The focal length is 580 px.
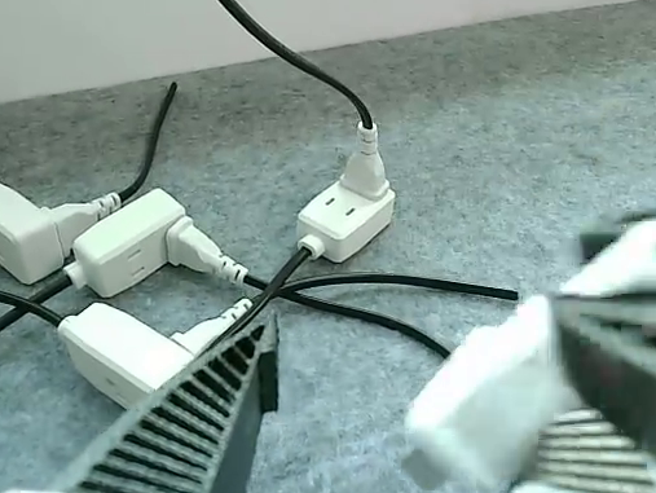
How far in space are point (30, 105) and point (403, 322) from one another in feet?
0.905

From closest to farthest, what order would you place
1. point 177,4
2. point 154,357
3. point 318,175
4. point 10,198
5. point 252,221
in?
1. point 154,357
2. point 10,198
3. point 252,221
4. point 318,175
5. point 177,4

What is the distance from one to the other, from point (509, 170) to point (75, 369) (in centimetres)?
25.8

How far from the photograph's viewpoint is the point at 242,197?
0.315m

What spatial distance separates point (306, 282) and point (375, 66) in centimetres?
23.4

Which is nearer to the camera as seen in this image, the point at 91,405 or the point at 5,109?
the point at 91,405

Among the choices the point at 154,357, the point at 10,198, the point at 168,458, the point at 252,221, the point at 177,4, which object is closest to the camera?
the point at 168,458

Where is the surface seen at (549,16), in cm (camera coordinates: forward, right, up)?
(53.0, 19.8, 20.6)

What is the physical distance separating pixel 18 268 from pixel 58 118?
141mm

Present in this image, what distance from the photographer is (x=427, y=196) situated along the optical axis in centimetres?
32.7

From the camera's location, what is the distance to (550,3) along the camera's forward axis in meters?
0.528

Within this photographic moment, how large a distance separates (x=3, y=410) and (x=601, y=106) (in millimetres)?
403

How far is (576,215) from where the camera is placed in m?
0.325

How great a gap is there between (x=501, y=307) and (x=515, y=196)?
0.291 feet

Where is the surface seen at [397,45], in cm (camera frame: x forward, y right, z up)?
(46.4, 5.5, 15.9)

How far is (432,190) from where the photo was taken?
1.085ft

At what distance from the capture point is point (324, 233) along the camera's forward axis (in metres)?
0.271

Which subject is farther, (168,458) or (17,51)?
(17,51)

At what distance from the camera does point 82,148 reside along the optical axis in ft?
1.103

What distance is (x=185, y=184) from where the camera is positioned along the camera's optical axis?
32.0cm

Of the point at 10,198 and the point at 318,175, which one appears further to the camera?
the point at 318,175

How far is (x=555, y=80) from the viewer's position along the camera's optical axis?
43.9 cm

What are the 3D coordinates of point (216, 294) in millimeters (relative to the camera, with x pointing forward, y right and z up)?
(263, -51, -22)
